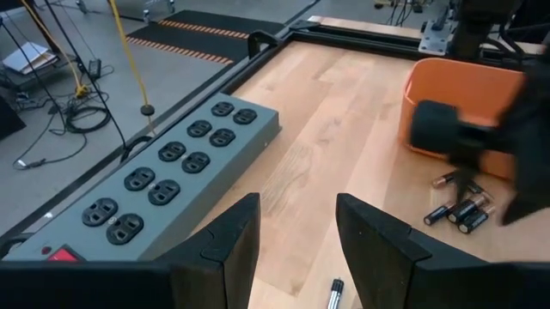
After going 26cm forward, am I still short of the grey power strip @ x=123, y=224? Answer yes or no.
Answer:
No.
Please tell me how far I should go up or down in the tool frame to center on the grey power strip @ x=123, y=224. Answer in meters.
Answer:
Down: 0.097m.
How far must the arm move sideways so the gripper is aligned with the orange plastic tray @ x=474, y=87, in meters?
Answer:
Right: 0.273m.
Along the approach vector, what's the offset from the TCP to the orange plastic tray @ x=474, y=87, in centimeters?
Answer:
Approximately 31.2cm.
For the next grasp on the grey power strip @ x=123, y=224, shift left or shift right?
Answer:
Left.
